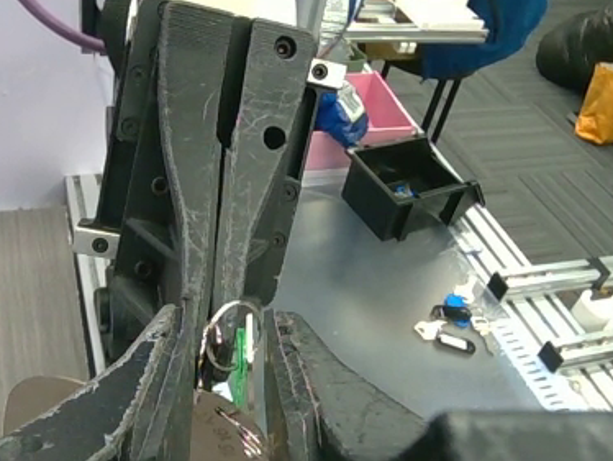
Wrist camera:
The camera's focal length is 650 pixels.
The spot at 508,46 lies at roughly 1.58 meters from the camera.
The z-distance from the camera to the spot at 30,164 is 0.80 meters.
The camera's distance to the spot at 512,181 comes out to 2.58 meters.
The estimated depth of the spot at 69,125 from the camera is 0.78 meters.
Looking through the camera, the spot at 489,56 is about 1.63 meters away.
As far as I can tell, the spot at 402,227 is 0.86 meters from the camera.
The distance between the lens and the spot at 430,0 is 1.41 meters.
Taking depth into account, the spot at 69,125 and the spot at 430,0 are 0.91 meters apart.
